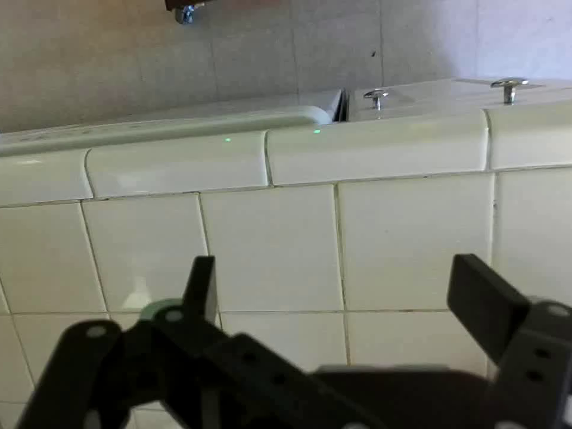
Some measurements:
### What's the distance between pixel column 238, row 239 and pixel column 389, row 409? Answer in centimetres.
28.6 centimetres.

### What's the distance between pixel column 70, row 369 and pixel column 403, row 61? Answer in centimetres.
66.6 centimetres.

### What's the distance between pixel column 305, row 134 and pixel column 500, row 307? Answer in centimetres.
22.0 centimetres.

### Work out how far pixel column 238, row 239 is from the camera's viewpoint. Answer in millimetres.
365 millimetres.

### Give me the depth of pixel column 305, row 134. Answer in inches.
12.9 inches.

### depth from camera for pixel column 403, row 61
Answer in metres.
0.663 metres.

